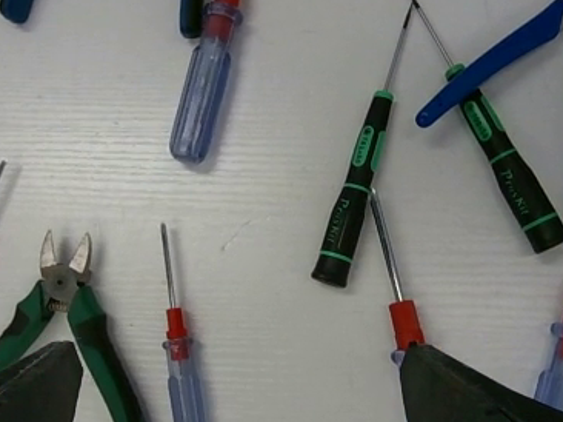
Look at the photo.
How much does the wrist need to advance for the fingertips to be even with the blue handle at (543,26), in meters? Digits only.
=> 0.185
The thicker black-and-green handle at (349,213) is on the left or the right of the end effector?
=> right
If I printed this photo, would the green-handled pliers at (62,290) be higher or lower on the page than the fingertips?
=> Higher
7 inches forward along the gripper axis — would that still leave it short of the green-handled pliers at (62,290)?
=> No
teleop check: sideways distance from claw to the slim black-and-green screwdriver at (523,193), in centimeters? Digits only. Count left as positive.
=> -12.9
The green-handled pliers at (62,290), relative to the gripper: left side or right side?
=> left
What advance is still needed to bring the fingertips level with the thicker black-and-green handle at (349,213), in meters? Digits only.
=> 0.127
